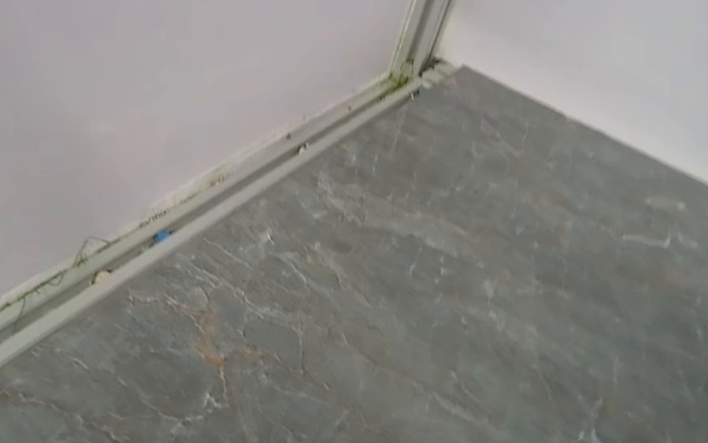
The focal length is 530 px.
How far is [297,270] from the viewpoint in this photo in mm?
290

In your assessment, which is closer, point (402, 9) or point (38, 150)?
point (38, 150)

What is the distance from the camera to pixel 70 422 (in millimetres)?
197

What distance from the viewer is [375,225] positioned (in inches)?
13.28

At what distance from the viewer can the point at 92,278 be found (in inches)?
11.81

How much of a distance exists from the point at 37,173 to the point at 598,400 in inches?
11.75

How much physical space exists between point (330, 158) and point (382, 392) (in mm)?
175

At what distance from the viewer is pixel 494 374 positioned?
279 mm

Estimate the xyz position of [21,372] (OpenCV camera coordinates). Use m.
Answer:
(-0.138, 0.059, 0.204)

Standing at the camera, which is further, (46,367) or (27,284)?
(27,284)

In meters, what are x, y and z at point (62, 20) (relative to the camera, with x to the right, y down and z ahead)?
(-0.131, -0.084, 0.219)

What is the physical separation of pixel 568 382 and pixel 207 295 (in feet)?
0.610

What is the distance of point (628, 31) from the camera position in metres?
0.507

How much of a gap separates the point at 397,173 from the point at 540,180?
118mm

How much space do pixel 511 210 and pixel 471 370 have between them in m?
0.146

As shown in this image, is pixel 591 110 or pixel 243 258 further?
pixel 591 110

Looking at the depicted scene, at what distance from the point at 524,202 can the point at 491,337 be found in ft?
0.443

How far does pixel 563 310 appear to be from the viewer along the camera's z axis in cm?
32.8

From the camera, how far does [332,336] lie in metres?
0.265

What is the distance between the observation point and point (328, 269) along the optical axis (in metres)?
0.298

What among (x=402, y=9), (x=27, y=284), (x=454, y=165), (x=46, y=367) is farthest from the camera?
(x=402, y=9)

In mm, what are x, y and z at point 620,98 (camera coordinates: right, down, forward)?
(241, -107, 530)

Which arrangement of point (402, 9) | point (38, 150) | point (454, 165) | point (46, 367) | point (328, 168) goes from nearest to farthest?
point (46, 367), point (38, 150), point (328, 168), point (454, 165), point (402, 9)
